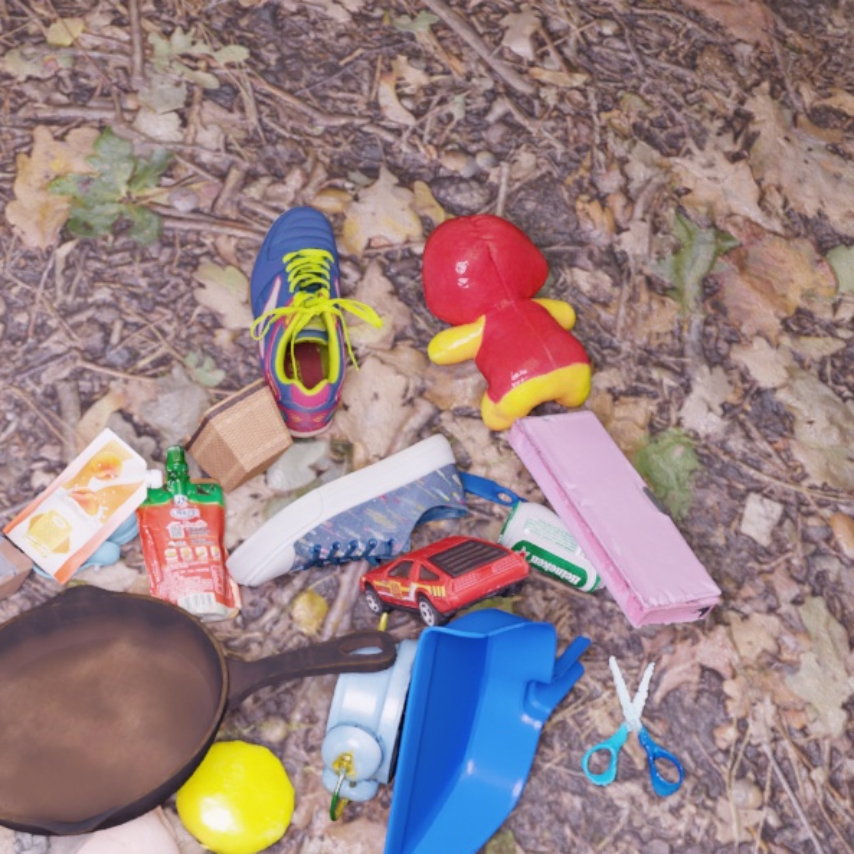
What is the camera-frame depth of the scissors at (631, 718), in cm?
114.7
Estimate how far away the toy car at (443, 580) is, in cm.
107.8
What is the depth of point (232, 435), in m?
1.105
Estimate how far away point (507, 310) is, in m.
1.192
